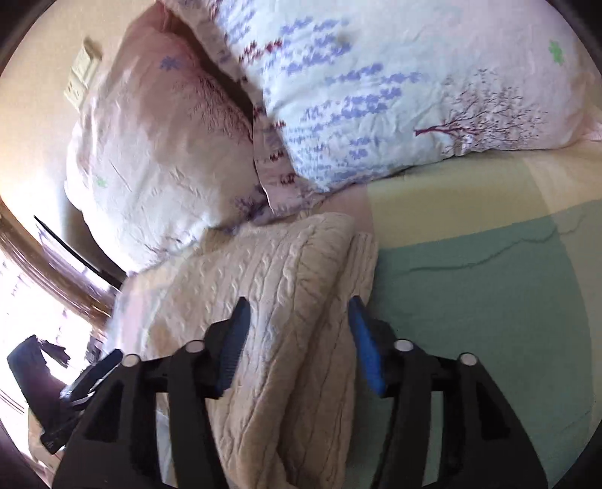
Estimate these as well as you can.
How far apart, point to point, are the point at [461, 93] and the point at [181, 103]?
Options: 0.16m | 0.09m | 0.28m
-> 0.28m
How far apart, point to point, are the point at [383, 271] and the point at [85, 192]?
Options: 0.26m | 0.44m
-> 0.44m
How far apart, point to point, are the point at [525, 347] and the point at [404, 270]?
Options: 0.05m | 0.11m | 0.07m | 0.03m
-> 0.11m
Is the point at [525, 347] farther from the camera than the point at [181, 103], or is it the other way around?
Options: the point at [181, 103] | the point at [525, 347]
-> the point at [181, 103]
